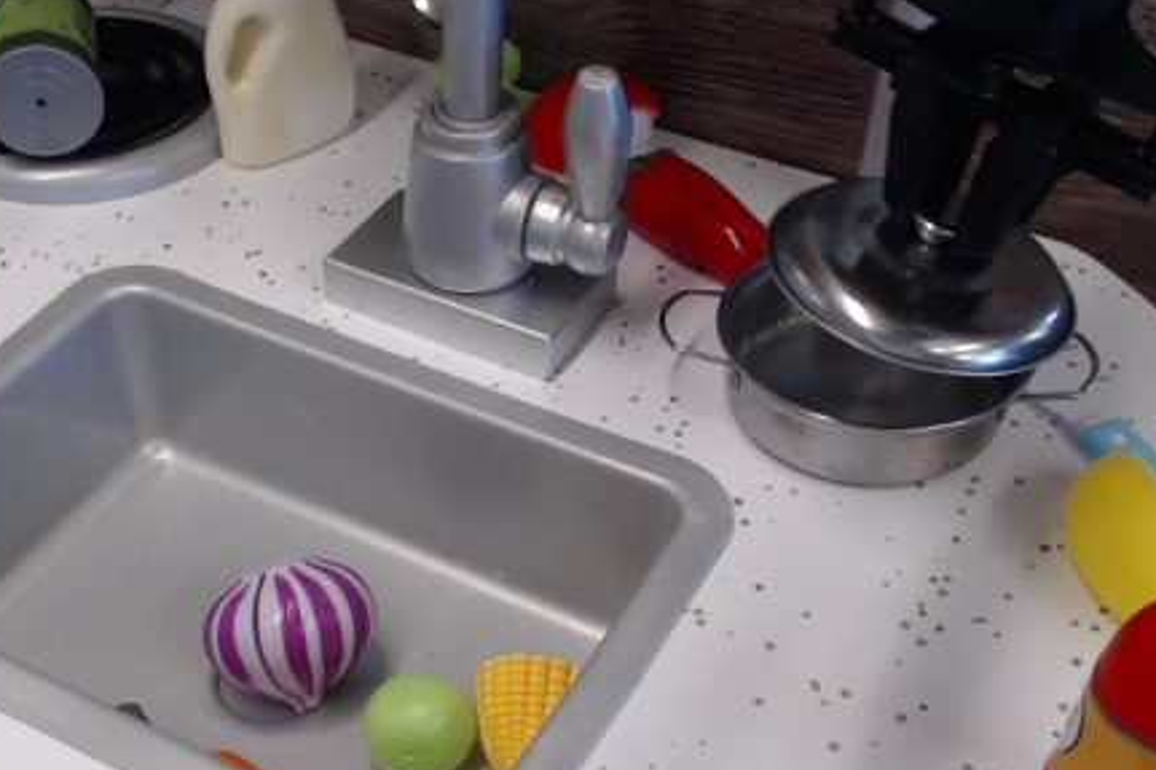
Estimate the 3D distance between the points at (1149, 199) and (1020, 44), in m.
0.052
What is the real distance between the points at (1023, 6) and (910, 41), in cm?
4.3
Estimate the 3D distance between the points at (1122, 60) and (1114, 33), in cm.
1.2
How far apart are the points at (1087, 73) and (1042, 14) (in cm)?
1.9
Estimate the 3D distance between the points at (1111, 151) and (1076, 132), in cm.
1.0
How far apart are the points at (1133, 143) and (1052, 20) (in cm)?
4.2
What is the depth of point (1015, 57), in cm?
41.5
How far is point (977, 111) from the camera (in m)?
0.441
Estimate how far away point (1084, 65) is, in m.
0.412
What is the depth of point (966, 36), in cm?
42.2
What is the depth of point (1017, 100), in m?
0.432
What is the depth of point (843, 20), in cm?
45.4
